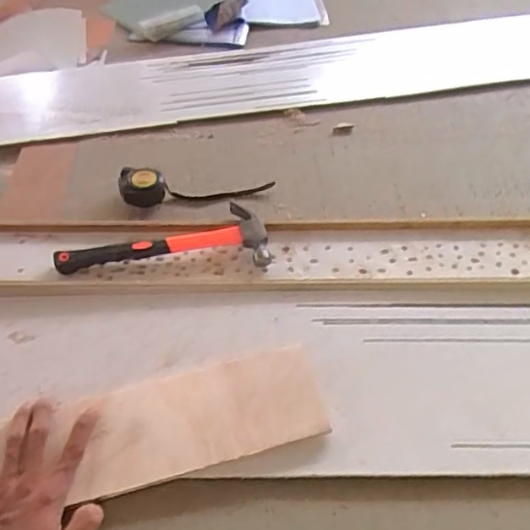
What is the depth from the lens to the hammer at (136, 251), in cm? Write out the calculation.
Edge pixels: (53, 253), (266, 246)
True size across the line of sight: about 27.6 cm
Size in pixels = sqrt((266 - 53)^2 + (253 - 246)^2) = 213 px
Focal length: about 620 px
Distance = focal length * true size / size in pixels = 620 * 27.6 / 213 = 80.3 cm
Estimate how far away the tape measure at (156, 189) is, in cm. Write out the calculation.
Edge pixels: (117, 181), (272, 188)
True size across the line of sight: about 22.2 cm
Size in pixels = sqrt((272 - 117)^2 + (188 - 181)^2) = 155 px
Distance = focal length * true size / size in pixels = 620 * 22.2 / 155 = 88.8 cm
